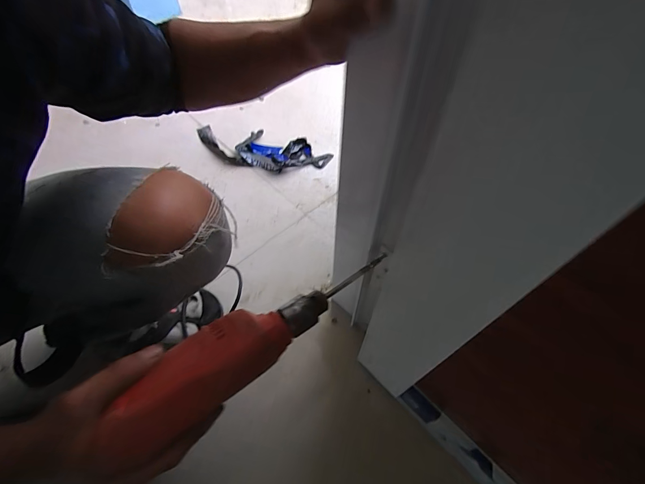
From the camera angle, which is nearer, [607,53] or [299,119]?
[607,53]

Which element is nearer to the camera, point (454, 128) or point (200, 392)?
point (200, 392)

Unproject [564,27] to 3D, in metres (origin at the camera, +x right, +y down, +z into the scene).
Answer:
(0.140, -0.124, 0.190)

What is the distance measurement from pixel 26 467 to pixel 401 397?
414 mm

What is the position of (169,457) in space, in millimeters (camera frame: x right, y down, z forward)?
(-120, 169, 257)

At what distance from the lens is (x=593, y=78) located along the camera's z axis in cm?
21.2

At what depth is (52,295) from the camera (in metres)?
0.35

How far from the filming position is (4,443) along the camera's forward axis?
26.2 centimetres

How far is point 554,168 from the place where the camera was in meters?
0.28

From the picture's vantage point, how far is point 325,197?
76.5 cm

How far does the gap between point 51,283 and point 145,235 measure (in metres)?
0.16

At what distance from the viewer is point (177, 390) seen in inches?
9.92

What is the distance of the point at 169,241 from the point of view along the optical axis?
28.5cm

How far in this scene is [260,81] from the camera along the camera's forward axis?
0.32 metres

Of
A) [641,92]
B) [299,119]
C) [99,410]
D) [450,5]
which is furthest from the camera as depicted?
[299,119]

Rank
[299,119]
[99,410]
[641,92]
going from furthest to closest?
[299,119] → [99,410] → [641,92]

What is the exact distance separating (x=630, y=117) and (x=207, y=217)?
335mm

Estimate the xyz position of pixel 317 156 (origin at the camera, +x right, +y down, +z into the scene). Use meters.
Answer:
(-0.014, -0.216, 0.834)

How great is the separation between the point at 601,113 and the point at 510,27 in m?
0.10

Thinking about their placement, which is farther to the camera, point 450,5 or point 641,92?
point 641,92

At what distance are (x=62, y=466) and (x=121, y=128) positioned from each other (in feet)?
3.09

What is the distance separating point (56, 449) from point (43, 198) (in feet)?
0.79

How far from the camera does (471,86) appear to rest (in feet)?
0.81
